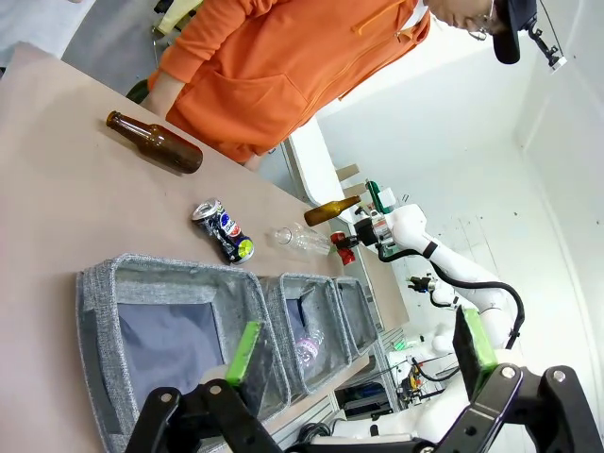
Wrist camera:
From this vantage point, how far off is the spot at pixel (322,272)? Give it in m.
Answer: ~1.083 m
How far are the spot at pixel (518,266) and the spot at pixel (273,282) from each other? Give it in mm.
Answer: ~3731 mm
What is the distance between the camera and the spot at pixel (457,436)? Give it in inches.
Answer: ~2.6 in
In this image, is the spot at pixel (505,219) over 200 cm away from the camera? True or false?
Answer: True
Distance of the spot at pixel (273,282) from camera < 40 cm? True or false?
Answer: False
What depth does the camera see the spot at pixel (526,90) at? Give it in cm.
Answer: ~290.3 cm
